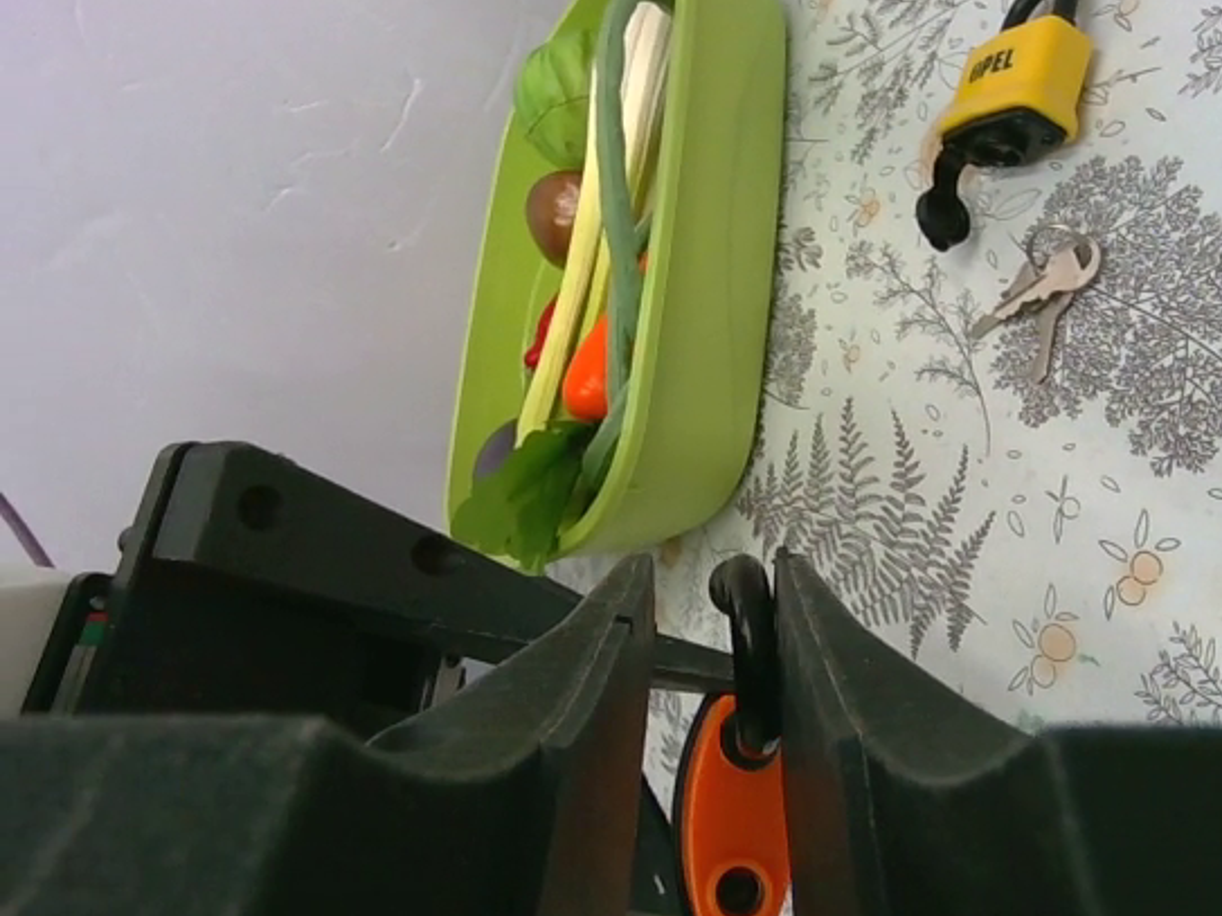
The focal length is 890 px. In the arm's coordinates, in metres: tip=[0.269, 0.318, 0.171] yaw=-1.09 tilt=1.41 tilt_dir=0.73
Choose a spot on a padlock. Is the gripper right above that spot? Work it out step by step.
Padlock: at (1022, 79)
Going straight down, the gripper lands at: (1219, 664)
Error right in the picture: about -0.004 m
Error up in the picture: about 0.185 m
Picture right, in the arm's axes = (cos(yaw), sin(yaw)) = (cos(-1.09), sin(-1.09)) = (0.462, -0.887)
Picture up, in the arm's axes = (-sin(yaw), cos(yaw)) = (0.887, 0.462)
Move = error right * picture right + error up * picture up = -0.004 * (0.462, -0.887) + 0.185 * (0.887, 0.462) = (0.162, 0.089) m
New position = tip + move = (0.269, 0.318) + (0.162, 0.089) = (0.431, 0.407) m
Distance to move = sqrt(0.162^2 + 0.089^2) = 0.185 m
Lined up (within 0.02 m)? 0.185 >= 0.02, so no
